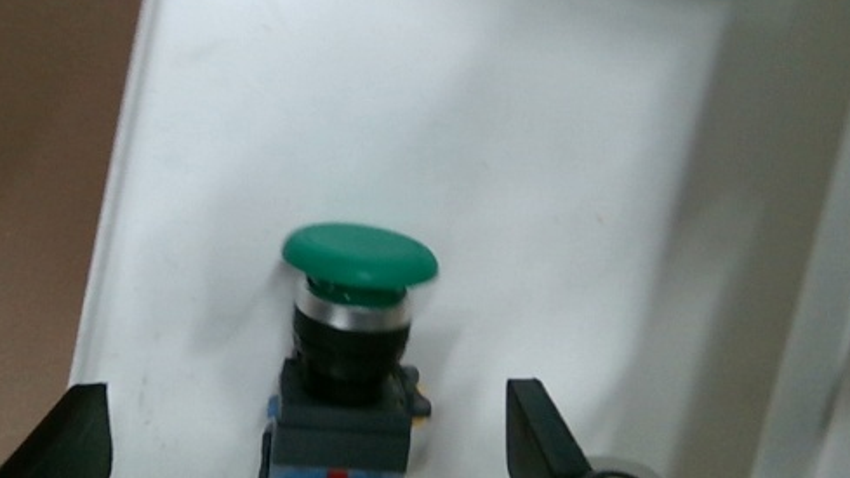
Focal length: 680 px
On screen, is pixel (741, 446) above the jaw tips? No.
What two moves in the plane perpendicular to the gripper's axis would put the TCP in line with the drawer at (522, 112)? Move the gripper 0.07 meters to the right and 0.06 meters up.
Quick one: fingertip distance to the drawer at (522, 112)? It measures 0.11 meters.
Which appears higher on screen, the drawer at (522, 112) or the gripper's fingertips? In the photo, the drawer at (522, 112) appears higher than the gripper's fingertips.
